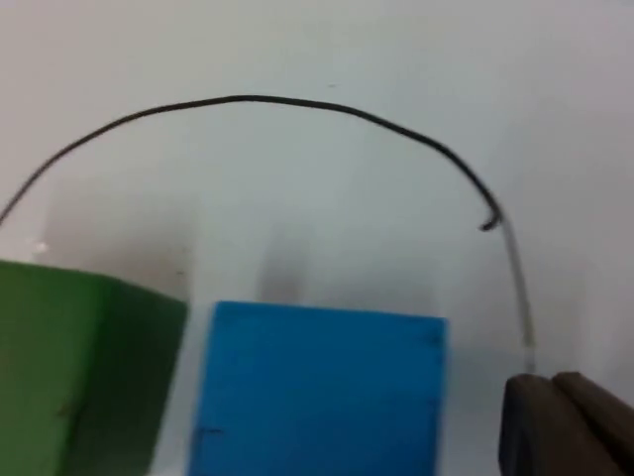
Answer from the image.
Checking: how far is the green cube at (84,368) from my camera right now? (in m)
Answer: ~0.131 m
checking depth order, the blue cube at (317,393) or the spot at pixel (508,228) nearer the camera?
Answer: the blue cube at (317,393)
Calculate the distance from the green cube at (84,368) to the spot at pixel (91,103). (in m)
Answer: ~0.110 m
